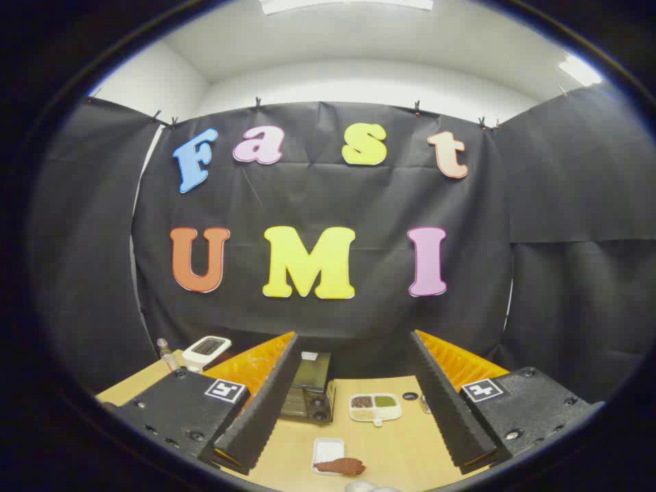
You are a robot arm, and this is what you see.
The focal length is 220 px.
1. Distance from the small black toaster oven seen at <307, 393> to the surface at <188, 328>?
~709 millimetres
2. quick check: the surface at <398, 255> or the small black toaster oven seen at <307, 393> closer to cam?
the small black toaster oven seen at <307, 393>
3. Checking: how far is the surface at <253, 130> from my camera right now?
~841 millimetres
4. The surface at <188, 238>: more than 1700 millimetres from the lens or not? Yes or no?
no
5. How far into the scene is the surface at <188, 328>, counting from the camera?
~781 millimetres
